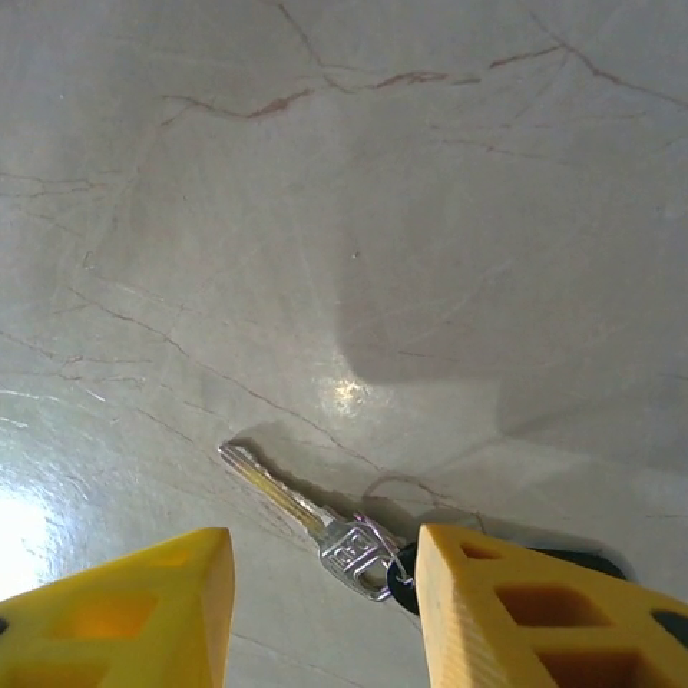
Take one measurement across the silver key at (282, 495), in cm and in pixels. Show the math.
True span ≈ 4.9 cm
Edges: (220, 448), (386, 573)
Apparent span = sqrt((386 - 220)^2 + (573 - 448)^2) = 208 px
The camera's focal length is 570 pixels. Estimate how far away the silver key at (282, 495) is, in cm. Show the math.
Distance from the camera = focal length * true span / apparent span = 570 * 4.9 / 208 = 13.4 cm
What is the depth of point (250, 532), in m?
0.14
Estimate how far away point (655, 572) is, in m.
0.11
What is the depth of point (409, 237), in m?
0.10
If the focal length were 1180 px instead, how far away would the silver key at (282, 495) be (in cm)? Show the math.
Distance from the camera = focal length * true span / apparent span = 1180 * 4.9 / 208 = 27.8 cm
